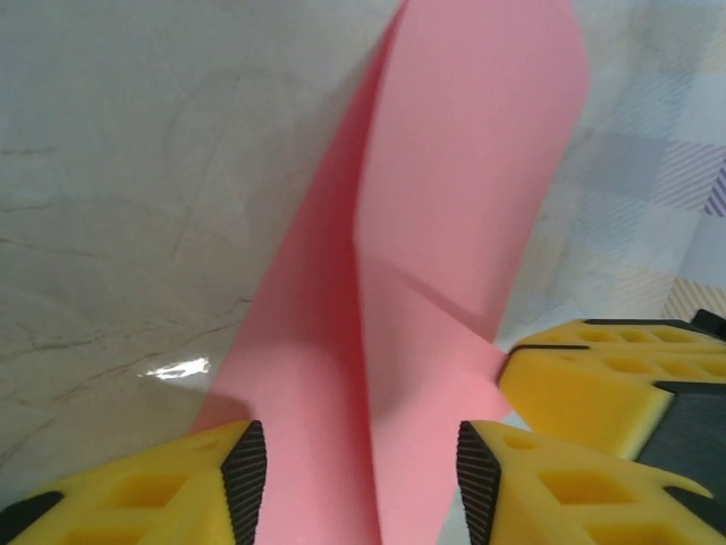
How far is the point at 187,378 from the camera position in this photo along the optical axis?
7.8 centimetres

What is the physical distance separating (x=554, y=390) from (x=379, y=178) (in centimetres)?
7.8

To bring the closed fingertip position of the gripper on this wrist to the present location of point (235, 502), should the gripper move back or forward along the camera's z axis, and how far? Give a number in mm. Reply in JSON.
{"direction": "back", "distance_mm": 19}

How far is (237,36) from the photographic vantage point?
6.4 centimetres

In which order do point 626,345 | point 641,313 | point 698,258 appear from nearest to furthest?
point 626,345 < point 641,313 < point 698,258

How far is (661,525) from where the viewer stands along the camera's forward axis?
5.5cm

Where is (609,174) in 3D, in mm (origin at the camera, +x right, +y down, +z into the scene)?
(122, -48, 213)

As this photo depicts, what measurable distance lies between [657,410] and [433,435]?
74mm

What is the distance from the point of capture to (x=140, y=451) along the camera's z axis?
0.07 metres

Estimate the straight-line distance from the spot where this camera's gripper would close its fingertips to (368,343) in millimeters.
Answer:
26

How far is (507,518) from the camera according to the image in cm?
6.5

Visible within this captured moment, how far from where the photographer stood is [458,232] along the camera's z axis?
0.13 m

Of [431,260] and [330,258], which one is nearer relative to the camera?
[330,258]

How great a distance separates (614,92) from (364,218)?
0.15m

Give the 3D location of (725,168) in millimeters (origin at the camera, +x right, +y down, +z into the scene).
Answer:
(428, -122, 512)

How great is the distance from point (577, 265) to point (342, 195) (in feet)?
0.59

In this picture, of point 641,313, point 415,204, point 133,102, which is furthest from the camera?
point 641,313

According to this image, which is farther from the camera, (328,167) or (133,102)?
(328,167)

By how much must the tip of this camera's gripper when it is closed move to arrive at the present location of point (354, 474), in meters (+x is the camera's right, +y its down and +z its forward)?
(-0.001, 0.022, 0.035)

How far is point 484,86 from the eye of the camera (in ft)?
0.37

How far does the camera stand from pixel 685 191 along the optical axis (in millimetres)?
387

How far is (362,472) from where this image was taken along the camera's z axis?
5.15 inches

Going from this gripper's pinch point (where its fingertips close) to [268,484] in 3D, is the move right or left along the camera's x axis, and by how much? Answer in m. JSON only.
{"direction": "left", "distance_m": 0.021}

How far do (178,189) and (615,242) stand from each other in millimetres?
270

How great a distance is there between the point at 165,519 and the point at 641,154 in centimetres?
27.9

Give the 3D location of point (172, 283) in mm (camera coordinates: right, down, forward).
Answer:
(-29, 1, 70)

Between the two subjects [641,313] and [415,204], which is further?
[641,313]
